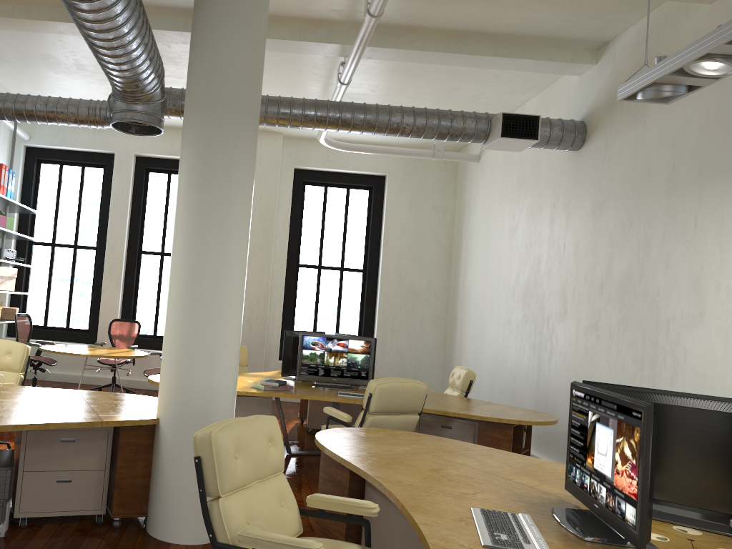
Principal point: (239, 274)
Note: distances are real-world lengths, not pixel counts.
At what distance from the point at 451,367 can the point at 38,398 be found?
24.6 ft

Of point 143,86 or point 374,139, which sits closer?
point 143,86

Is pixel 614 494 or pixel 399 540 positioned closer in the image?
pixel 614 494

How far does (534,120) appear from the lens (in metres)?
6.43

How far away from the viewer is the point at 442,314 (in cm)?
1062

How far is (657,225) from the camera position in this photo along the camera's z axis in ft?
17.5

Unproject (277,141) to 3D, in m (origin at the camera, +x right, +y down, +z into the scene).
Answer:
(0.63, -2.21, 10.55)

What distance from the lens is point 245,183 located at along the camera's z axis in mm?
4164

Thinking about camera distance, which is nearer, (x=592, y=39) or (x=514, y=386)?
(x=592, y=39)

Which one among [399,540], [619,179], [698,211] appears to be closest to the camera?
[399,540]

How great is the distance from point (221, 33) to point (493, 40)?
3.70m

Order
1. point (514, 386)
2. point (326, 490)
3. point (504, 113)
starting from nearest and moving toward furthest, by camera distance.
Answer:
point (326, 490) < point (504, 113) < point (514, 386)

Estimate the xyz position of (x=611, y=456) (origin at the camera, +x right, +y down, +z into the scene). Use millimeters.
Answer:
(1439, 703, 2451)

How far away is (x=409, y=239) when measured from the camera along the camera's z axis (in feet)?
35.1

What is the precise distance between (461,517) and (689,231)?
12.4 feet

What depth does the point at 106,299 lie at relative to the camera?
10.7 metres

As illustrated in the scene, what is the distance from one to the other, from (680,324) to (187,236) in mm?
3919

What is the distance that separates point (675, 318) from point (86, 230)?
1392cm

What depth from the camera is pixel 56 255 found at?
16.4 m

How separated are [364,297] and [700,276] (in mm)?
6340

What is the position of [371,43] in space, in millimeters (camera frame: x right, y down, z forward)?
(1362, -2379, 6543)

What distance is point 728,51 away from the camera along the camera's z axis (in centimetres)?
295

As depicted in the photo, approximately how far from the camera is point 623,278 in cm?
574
